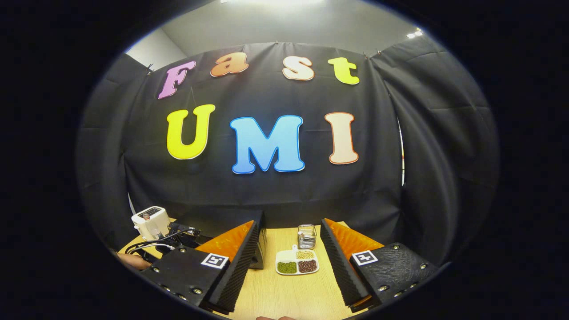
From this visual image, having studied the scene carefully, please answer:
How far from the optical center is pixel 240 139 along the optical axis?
24.31 inches

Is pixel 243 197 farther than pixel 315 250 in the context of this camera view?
Yes

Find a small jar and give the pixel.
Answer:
(306, 236)

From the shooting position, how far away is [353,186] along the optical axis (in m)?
0.675

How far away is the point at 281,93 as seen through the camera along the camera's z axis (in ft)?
1.976

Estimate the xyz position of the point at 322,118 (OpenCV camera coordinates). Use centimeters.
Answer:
(17.5, -23.9, 62.6)

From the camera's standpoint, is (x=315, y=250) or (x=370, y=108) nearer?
(x=315, y=250)

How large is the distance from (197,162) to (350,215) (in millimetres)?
883

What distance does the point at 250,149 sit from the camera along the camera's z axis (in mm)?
628

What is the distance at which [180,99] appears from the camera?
569 millimetres

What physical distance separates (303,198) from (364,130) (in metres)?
0.503

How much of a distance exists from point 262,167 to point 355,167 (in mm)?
465

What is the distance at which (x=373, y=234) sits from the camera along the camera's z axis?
64.9 centimetres

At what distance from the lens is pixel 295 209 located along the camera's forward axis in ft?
2.220

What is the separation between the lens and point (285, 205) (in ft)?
2.204

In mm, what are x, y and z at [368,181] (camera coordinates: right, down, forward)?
(444, 110, 665)

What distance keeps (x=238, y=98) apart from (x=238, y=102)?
2.2 cm
